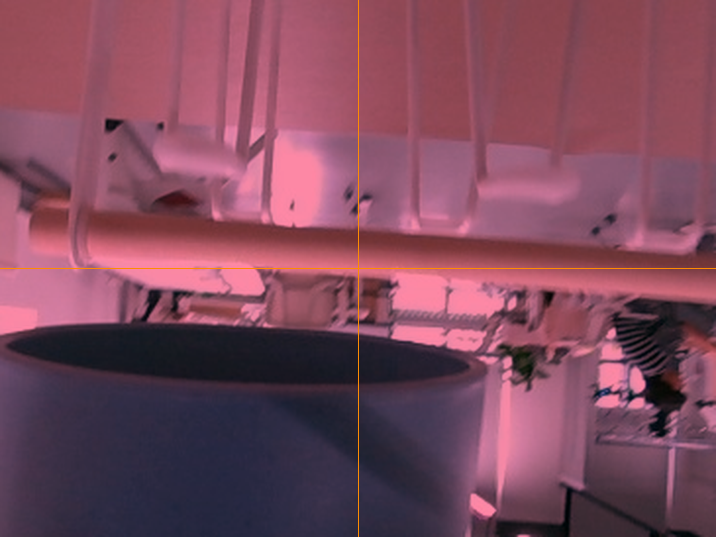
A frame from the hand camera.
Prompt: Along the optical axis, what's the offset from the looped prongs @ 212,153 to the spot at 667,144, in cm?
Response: 42.8cm

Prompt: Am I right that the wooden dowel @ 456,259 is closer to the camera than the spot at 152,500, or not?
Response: no

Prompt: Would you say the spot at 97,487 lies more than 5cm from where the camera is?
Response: yes

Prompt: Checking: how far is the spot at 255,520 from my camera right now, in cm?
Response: 9.1cm

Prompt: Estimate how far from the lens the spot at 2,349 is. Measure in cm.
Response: 10.4cm

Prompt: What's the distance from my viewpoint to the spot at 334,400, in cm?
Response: 9.3cm

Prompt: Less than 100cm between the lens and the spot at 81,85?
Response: yes

